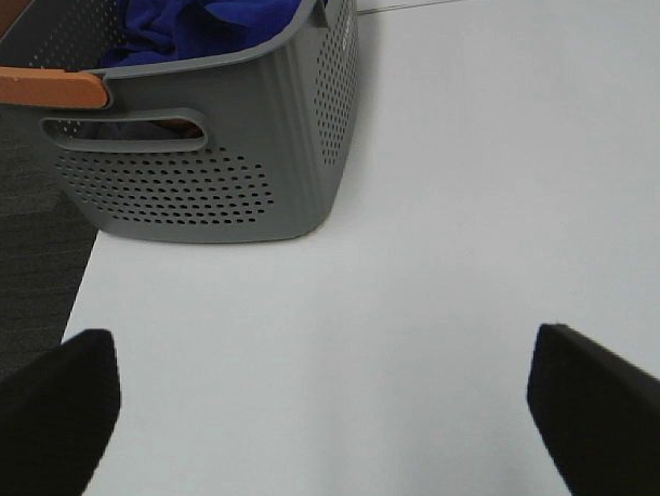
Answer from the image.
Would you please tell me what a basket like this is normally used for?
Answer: It is normally used for holding and carrying items such as clothes or household goods.
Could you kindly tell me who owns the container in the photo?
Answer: Sorry, the photo can't show that.
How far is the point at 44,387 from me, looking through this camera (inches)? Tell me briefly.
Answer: Approximately 3.6 in.
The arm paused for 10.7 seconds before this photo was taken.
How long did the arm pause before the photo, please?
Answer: 10.7 seconds
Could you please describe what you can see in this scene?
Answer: A grey perforated plastic basket with an orange handle piece sits on a white surface, with blue fabric inside it. The rest of the white surface is mostly empty. Two dark gripper fingers show at the lower left and right edges.
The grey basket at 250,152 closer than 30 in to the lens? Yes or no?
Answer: yes
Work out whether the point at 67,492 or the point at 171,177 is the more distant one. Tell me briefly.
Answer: It would be the point at 171,177.
